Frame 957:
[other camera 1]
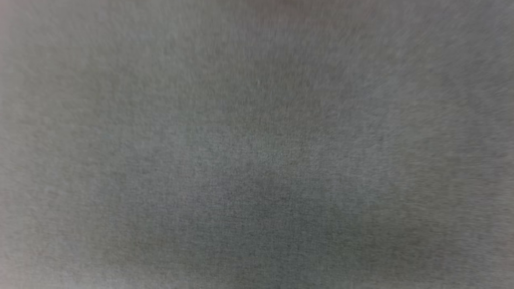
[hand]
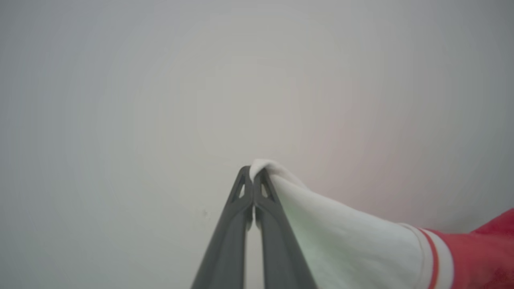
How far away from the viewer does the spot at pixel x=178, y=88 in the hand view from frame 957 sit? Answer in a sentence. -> The spot at pixel x=178, y=88 in the hand view from frame 957 lies at roughly 29.4 centimeters from the camera.
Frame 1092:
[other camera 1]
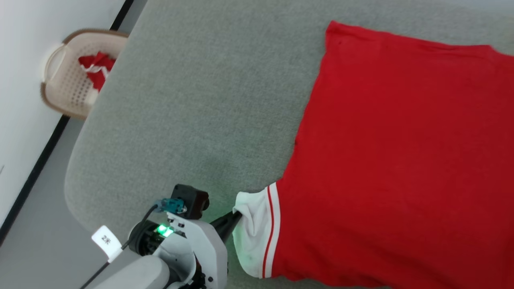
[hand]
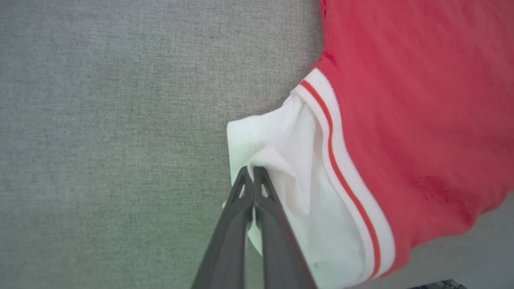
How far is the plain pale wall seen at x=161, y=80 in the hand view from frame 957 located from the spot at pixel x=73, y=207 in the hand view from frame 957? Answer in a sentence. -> The segment joining the plain pale wall seen at x=161, y=80 in the hand view from frame 957 and the spot at pixel x=73, y=207 in the hand view from frame 957 has a length of 23.0 centimeters.
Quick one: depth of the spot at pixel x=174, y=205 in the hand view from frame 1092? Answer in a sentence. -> Measured from the camera, the spot at pixel x=174, y=205 in the hand view from frame 1092 is 11.1 centimeters away.
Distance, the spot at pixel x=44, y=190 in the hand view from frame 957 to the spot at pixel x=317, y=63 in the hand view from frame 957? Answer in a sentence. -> The segment joining the spot at pixel x=44, y=190 in the hand view from frame 957 and the spot at pixel x=317, y=63 in the hand view from frame 957 has a length of 48.9 centimeters.
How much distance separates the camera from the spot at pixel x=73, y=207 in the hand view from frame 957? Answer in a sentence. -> The camera's distance to the spot at pixel x=73, y=207 in the hand view from frame 957 comes out to 28.4 centimeters.
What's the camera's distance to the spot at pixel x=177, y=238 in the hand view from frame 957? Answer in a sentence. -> Relative to the camera, the spot at pixel x=177, y=238 in the hand view from frame 957 sits at a depth of 29.6 centimeters.
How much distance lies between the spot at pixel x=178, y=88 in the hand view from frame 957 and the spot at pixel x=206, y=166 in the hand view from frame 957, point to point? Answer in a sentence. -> As the crow flies, the spot at pixel x=178, y=88 in the hand view from frame 957 to the spot at pixel x=206, y=166 in the hand view from frame 957 is 12.4 centimeters.
